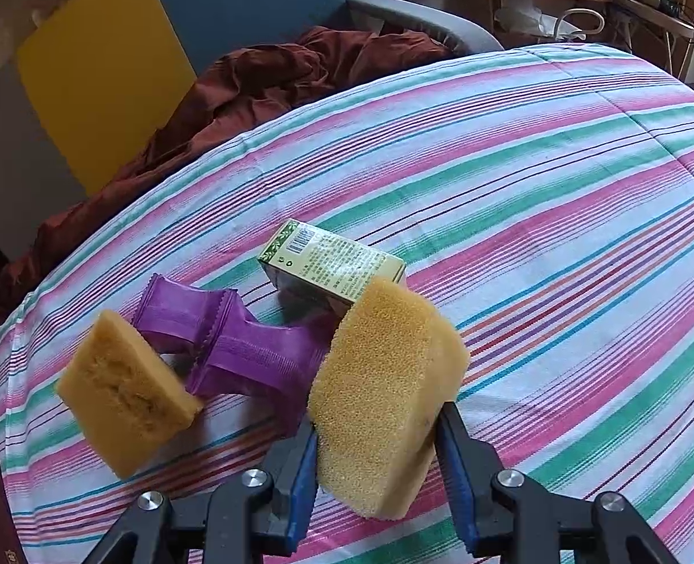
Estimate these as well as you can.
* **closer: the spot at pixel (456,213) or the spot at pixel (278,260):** the spot at pixel (278,260)
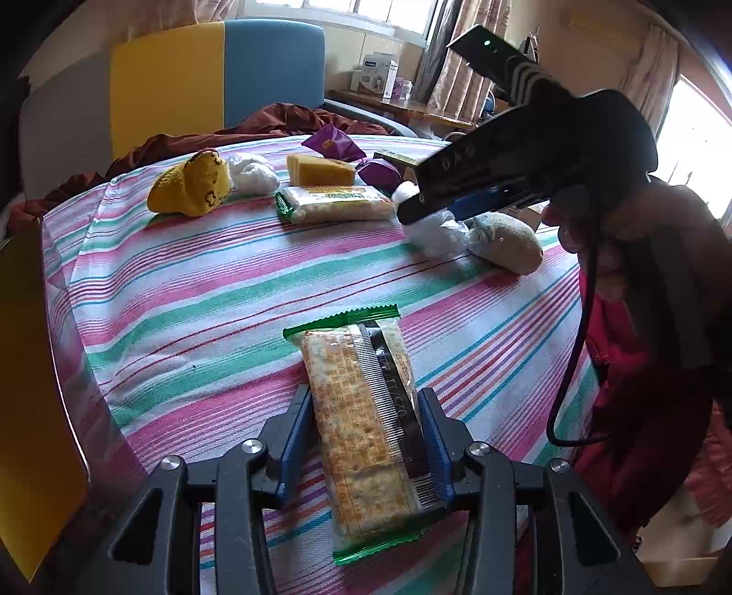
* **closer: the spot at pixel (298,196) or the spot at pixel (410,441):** the spot at pixel (410,441)
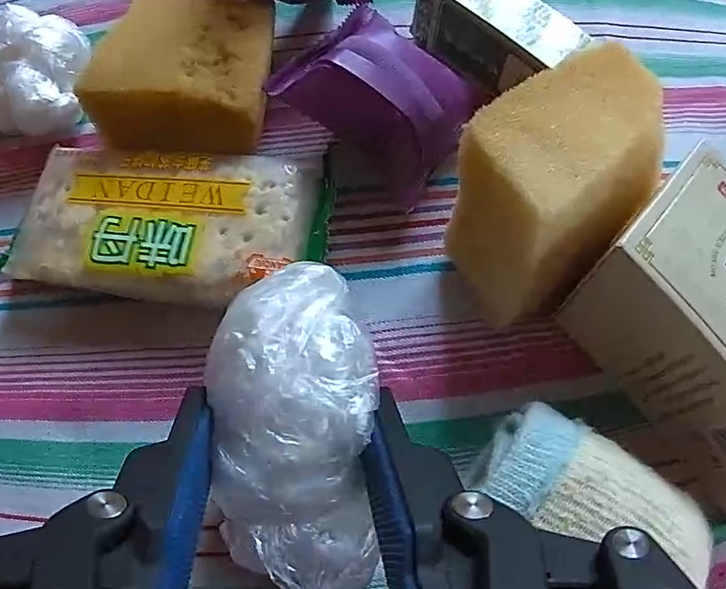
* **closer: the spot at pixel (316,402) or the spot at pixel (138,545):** the spot at pixel (138,545)
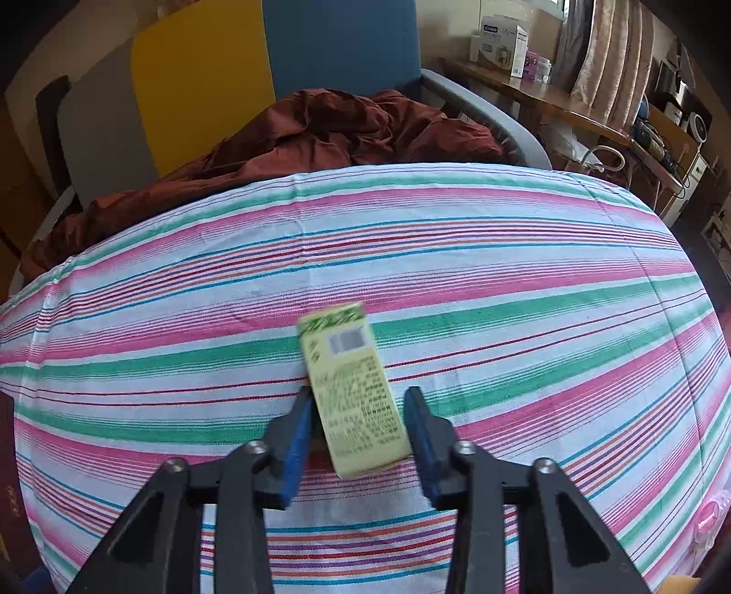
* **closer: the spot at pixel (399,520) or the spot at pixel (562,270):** the spot at pixel (399,520)
